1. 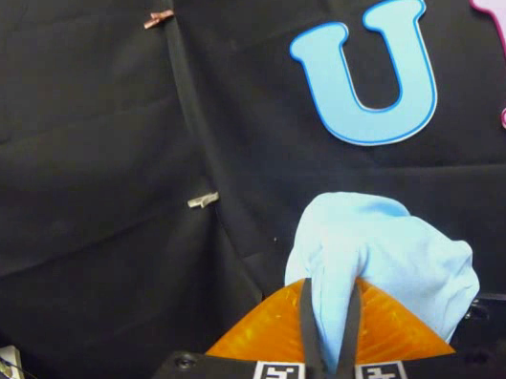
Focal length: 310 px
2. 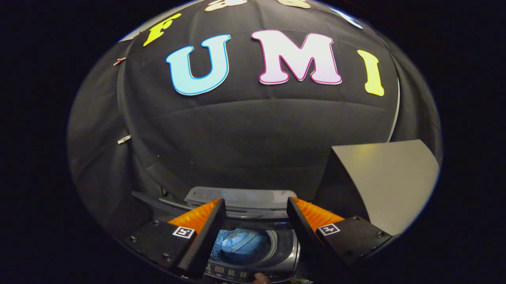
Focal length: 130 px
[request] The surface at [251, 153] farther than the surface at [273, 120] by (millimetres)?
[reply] Roughly 80 millimeters farther from the camera.
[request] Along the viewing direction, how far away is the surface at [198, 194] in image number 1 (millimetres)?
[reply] I'd estimate 1031 millimeters.
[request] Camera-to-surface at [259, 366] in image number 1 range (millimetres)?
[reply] Estimated at 76 millimeters.
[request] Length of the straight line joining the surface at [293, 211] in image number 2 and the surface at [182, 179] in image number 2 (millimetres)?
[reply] Just about 805 millimeters.
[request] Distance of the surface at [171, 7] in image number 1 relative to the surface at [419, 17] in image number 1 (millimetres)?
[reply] My estimate is 871 millimeters.
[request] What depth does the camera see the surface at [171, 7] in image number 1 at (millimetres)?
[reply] 910 millimeters, roughly.
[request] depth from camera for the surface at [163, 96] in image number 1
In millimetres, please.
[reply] The camera is 961 millimeters from the surface at [163, 96] in image number 1.
